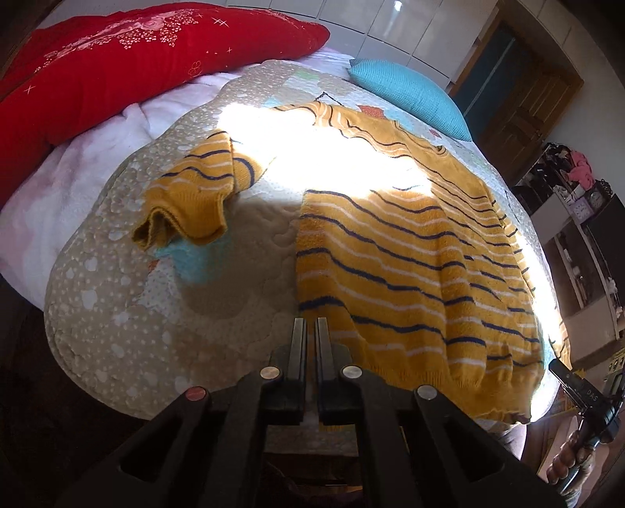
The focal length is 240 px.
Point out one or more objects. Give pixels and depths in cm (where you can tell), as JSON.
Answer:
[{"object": "quilted bed cover", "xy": [129, 297], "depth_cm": 12.9}, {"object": "red pillow", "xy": [117, 67]}, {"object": "turquoise cushion", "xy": [414, 94], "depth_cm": 51.9}, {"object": "yellow sweater", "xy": [410, 250], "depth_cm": 23.3}]

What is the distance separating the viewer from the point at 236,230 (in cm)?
18.6

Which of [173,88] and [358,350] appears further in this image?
[173,88]

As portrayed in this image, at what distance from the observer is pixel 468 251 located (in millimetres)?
269

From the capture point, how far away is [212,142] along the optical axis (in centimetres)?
20.4

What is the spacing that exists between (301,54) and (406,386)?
1.006 m

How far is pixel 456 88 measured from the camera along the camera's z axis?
1.856 metres

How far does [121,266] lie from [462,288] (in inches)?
11.62

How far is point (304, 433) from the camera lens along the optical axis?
15.0 centimetres

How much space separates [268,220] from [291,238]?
26 millimetres

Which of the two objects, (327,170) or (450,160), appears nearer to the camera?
(327,170)

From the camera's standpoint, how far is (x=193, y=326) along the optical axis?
5.47 inches

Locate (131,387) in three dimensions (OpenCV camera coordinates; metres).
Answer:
(-0.115, 0.081, 0.107)

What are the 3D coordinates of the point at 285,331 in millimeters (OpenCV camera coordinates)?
(-16, 47, 156)

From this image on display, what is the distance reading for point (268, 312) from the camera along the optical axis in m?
0.159

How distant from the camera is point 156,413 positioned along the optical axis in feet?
0.343

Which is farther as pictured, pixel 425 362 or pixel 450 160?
pixel 450 160

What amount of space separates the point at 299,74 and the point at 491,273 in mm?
594
